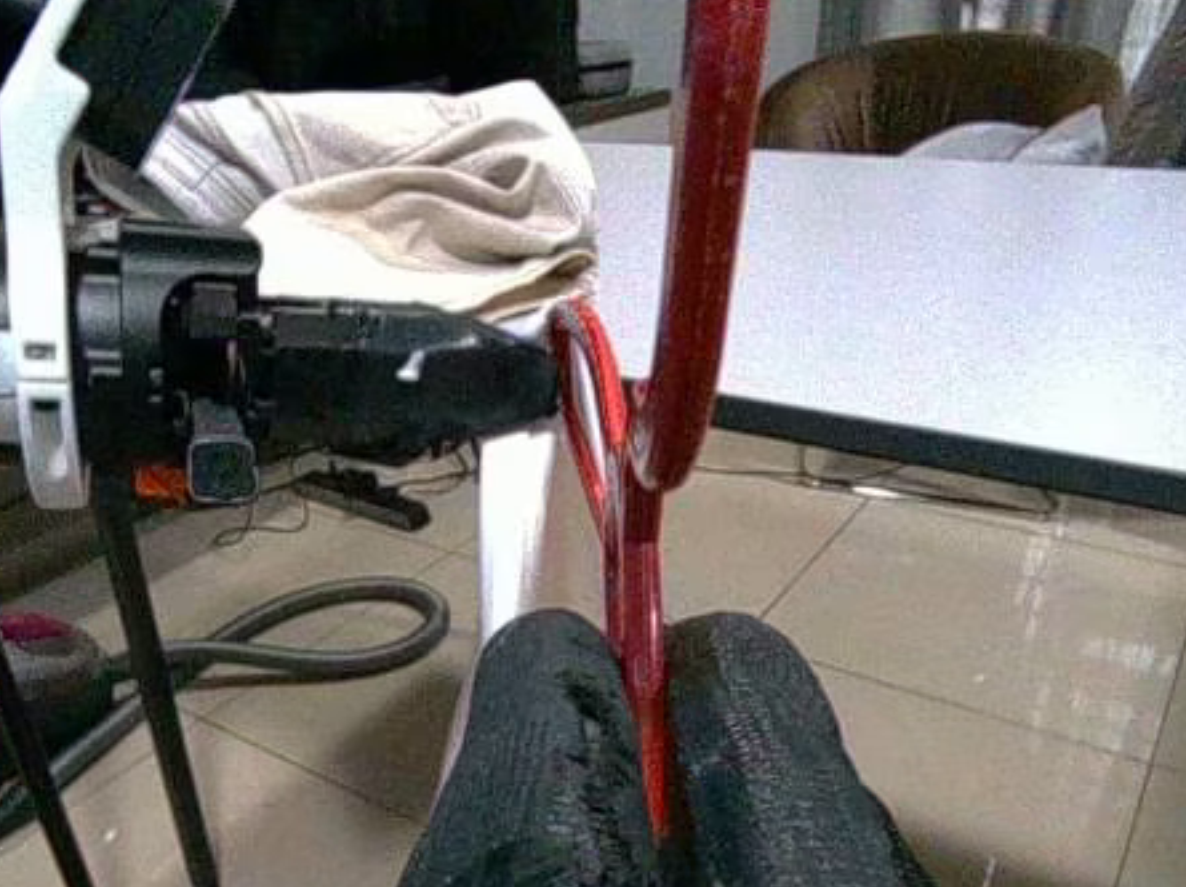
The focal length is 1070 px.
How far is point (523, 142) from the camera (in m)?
0.73
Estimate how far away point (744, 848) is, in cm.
6.5
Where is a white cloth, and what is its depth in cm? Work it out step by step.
Location: (377, 195)
Edges: (184, 213), (596, 197)
Size in pixels = √((596 − 184)² + (213 − 197)²) = 412 px
Actual size ≈ 28.6 cm
Depth = focal length × actual size ÷ size in pixels = 1070 × 28.6 ÷ 412 = 74.3 cm
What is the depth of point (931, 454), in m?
0.46
